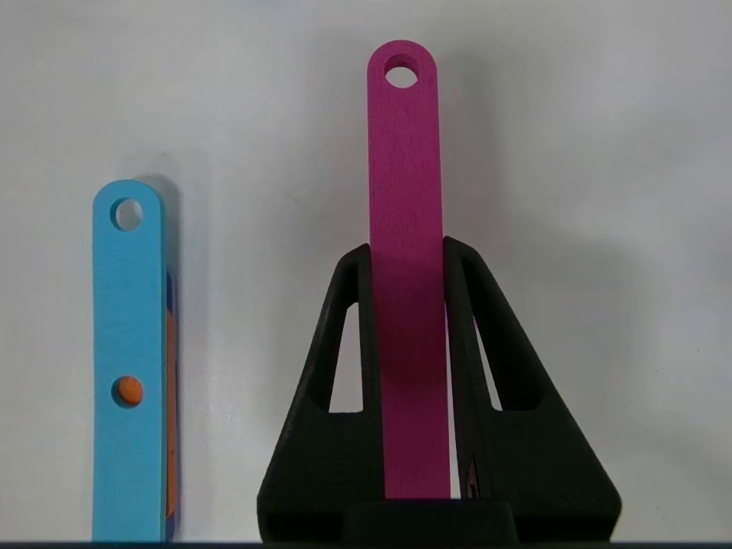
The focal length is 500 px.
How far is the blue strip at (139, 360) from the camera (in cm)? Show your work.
Actual size ≈ 2.0 cm
Endpoints: (93, 360), (164, 361)
Size in the image = sqrt((164 - 93)^2 + (361 - 360)^2) = 71 px
Depth = focal length * actual size / size in the image = 500 * 2.0 / 71 = 14.1 cm
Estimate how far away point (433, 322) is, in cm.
12.5
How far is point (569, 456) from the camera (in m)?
0.08
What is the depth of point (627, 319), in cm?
14.3
